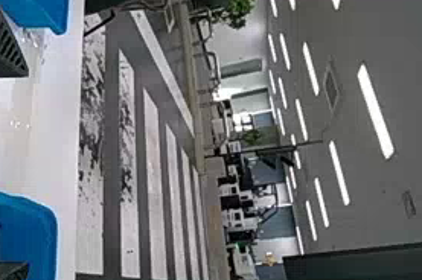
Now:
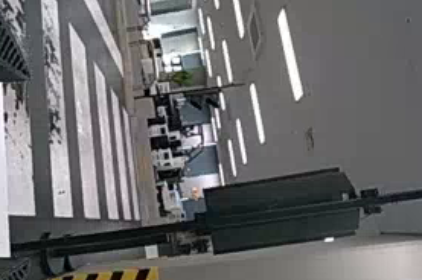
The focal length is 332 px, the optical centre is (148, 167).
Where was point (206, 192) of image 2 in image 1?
[286, 260]
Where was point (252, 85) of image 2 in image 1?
[331, 143]
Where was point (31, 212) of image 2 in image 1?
[98, 271]
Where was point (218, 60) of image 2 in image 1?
[291, 118]
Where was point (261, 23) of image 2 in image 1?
[338, 79]
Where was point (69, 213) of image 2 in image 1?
[136, 274]
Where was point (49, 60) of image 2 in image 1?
[124, 122]
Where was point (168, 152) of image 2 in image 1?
[239, 213]
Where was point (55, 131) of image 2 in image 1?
[126, 190]
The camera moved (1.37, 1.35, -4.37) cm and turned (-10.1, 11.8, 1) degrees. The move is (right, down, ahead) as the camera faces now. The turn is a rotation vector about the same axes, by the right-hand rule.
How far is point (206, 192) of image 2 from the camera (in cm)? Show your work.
Same point in image 1: (286, 260)
Lens distortion: small
Without the rotation = (286, 260) rotated by (10.1, -11.8, -1) degrees = (209, 194)
Disparity in x = 209 - 206 = 3 px, too small to triangulate
Depth by eye ~ 172.9 cm
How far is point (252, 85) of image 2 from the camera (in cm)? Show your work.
Same point in image 1: (331, 143)
Lens distortion: small
Without the rotation = (331, 143) rotated by (10.1, -11.8, -1) degrees = (253, 85)
Disparity in x = 253 - 252 = 1 px, too small to triangulate
Depth by eye ~ 698.8 cm
